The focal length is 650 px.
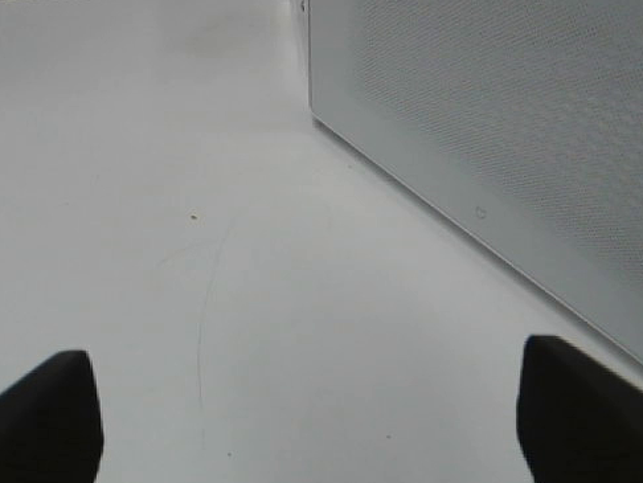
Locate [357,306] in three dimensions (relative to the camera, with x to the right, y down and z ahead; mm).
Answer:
(24, 44, 439)

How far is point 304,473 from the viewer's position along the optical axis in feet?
1.21

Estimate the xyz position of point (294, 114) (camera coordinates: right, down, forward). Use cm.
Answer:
(-2.4, -11.1, 56.9)

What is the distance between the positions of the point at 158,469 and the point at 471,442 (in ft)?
0.59

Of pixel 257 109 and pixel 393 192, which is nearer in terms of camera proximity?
pixel 393 192

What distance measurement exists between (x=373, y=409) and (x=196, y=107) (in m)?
0.32

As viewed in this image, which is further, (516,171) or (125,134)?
(125,134)

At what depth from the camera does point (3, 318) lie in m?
0.44

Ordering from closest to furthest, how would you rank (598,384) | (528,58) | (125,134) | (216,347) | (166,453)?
(598,384) → (528,58) → (166,453) → (216,347) → (125,134)

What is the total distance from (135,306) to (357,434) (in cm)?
17.3

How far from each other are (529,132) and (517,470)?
7.37 inches

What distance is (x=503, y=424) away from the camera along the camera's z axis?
1.264 feet

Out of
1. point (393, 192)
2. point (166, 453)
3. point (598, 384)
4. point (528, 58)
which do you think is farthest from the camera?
point (393, 192)

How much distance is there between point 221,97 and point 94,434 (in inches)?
19.62

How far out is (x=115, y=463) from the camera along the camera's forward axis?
1.223ft

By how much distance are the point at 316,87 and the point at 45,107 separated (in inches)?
9.81

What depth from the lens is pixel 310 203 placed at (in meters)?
0.50

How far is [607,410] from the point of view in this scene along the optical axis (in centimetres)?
9.2

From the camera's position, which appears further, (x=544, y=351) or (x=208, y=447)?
(x=208, y=447)

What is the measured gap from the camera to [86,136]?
554 mm

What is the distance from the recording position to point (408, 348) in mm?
418

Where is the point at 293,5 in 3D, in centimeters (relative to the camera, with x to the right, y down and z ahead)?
(-3.0, -24.4, 67.8)

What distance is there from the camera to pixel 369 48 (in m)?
0.44
